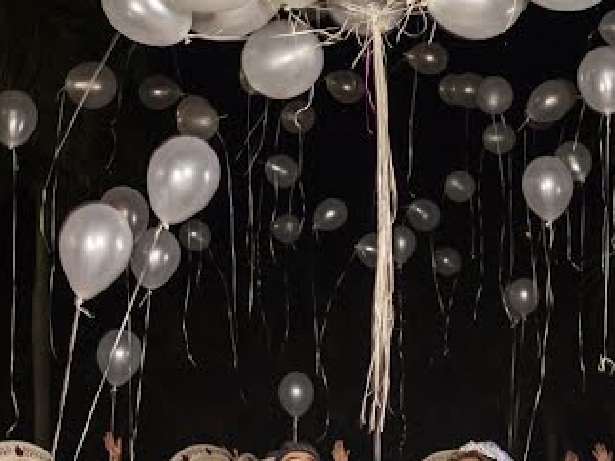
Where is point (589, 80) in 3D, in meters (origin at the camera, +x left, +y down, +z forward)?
(-2.15, -1.14, 9.66)

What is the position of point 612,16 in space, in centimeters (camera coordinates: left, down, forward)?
(-261, -184, 1082)

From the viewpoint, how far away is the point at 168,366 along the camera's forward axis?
3076 cm

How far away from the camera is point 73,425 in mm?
28887

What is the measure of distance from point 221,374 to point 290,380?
55.8 ft

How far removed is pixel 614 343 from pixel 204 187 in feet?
70.5

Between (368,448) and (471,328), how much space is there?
6260 mm

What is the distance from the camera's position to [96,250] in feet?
25.1

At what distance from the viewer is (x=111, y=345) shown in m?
13.0

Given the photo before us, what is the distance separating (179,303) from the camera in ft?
95.7

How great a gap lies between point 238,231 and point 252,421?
12.9 metres

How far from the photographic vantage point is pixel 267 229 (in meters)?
23.5

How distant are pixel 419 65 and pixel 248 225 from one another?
7292mm

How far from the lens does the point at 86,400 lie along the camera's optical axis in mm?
27324

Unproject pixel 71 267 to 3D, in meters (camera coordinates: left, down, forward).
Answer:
(1.42, 0.22, 7.71)

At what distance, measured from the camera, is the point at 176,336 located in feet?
97.0

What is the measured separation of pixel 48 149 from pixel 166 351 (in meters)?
15.3

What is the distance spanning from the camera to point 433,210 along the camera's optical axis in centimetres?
1630
